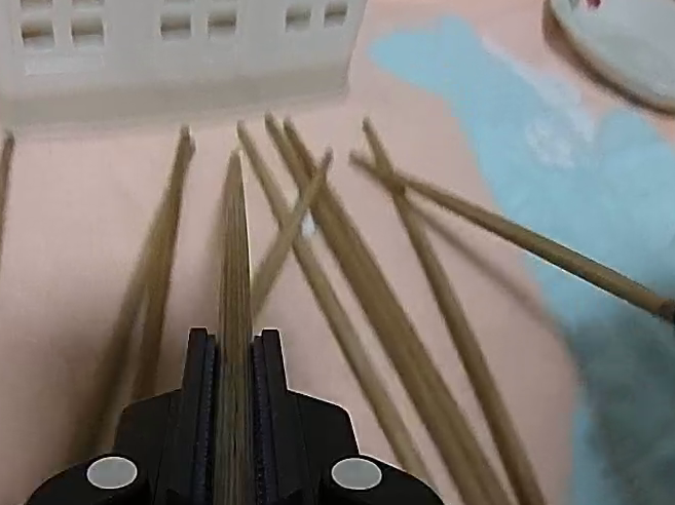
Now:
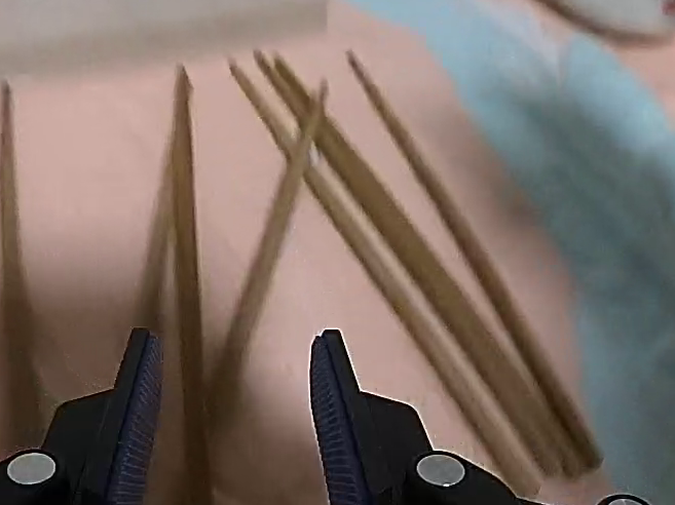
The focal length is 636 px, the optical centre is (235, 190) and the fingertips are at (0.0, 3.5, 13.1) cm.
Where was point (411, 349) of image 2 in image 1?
[375, 432]
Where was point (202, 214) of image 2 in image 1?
[178, 277]
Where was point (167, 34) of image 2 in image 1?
[176, 93]
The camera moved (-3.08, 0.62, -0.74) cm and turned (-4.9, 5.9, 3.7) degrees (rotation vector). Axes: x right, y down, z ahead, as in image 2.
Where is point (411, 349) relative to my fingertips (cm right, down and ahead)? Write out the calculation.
In image 1: (375, 432)
Lens distortion: large, but it mostly cancels out here
Without the rotation = (375, 432) rotated by (4.9, -5.9, -3.7) degrees = (318, 361)
Disparity in x = 318 - 411 = -93 px
Pixels from centre = 318 - 235 = 83 px
Depth = (focal length * move right - pixels from centre * move ahead) / disparity = (636 * (-3.08) - 83 * (-0.74)) / (-93) = (-1958.88 - (-61.42)) / (-93) = -1897.46 / (-93) = 20.4 cm
Right of the camera ~ 6.0 cm
Down from the camera ~ 5.4 cm
From the fingertips = (right, down, depth) - fingertips = (6.0, 5.4, 20.4) - (0.0, 3.5, 13.1) = (6.0, 1.9, 7.3) cm
Would closing now pinch that exact spot? no
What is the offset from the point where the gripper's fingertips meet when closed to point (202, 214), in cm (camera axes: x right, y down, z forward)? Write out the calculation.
In image 1: (178, 277)
Lens distortion: small
Without the rotation = (178, 277) rotated by (4.9, -5.9, -3.7) degrees = (116, 229)
Disparity in x = 116 - 202 = -86 px
Pixels from centre = 116 - 235 = -119 px
Depth = (focal length * move right - pixels from centre * move ahead) / disparity = (636 * (-3.08) - (-119) * (-0.74)) / (-86) = (-1958.88 - 88.06) / (-86) = -2046.94 / (-86) = 23.8 cm
Right of the camera = (x - centre x) * depth / focal length = (202 - 235) * 23.8 / 636 = -1.2 cm
Down from the camera = (y - centre y) * depth / focal length = (214 - 190) * 23.8 / 636 = 0.9 cm
From the fingertips = (right, down, depth) - fingertips = (-1.2, 0.9, 23.8) - (0.0, 3.5, 13.1) = (-1.2, -2.6, 10.7) cm
Would closing now pinch that exact spot? no
